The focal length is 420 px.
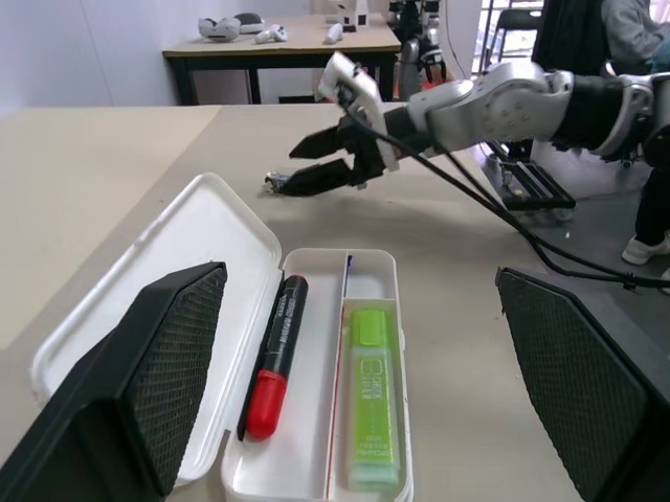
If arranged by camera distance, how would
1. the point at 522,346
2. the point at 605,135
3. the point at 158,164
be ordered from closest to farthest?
the point at 522,346 < the point at 605,135 < the point at 158,164

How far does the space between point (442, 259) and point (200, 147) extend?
1.273 ft

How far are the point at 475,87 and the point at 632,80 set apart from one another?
12.3cm

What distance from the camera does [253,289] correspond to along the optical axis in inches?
10.84

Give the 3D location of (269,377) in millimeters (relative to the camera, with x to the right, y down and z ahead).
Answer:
(-35, 68, 220)

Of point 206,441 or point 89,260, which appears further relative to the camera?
point 89,260

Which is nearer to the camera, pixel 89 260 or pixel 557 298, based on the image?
pixel 557 298

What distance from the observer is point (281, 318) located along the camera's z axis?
0.257 m

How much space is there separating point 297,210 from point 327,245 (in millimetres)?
65

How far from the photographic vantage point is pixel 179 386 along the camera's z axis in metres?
0.073

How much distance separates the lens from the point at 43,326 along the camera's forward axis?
0.276 m

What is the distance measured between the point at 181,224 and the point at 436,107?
0.234 m

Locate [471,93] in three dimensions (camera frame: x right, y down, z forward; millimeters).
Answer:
(115, -133, 339)

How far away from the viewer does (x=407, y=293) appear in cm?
29.5

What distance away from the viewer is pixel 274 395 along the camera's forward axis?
215mm

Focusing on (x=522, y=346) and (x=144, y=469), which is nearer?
(x=144, y=469)

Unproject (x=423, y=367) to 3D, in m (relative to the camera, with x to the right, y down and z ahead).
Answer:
(0.052, 0.068, 0.238)

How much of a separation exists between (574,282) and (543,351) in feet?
0.049

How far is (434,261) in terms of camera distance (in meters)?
0.322

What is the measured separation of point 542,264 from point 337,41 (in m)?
1.439

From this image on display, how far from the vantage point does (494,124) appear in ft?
1.122

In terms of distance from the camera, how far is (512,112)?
13.06 inches

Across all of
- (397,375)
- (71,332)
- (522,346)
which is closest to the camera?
(522,346)
